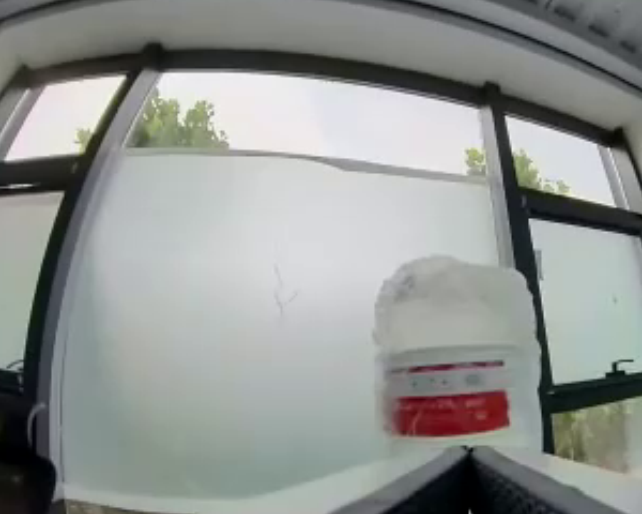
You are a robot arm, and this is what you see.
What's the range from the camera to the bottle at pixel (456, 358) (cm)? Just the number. 38.7
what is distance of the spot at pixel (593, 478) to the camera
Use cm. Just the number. 5.2
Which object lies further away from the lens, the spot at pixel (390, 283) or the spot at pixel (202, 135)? spot at pixel (202, 135)
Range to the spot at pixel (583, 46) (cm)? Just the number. 108.9
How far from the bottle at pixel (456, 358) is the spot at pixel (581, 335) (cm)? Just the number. 96.3
